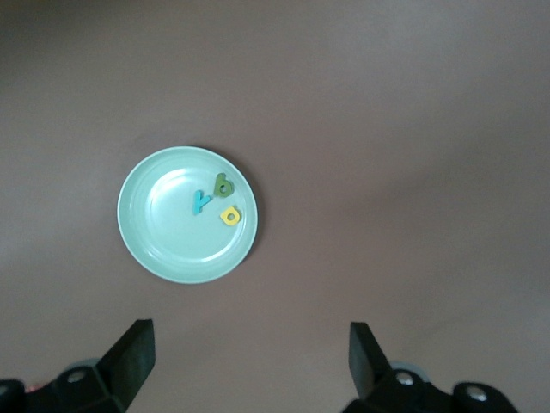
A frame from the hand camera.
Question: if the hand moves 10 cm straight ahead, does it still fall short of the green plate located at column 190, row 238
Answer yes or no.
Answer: Yes

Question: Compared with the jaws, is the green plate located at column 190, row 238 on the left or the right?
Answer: left

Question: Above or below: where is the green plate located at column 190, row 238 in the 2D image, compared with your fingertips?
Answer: Above

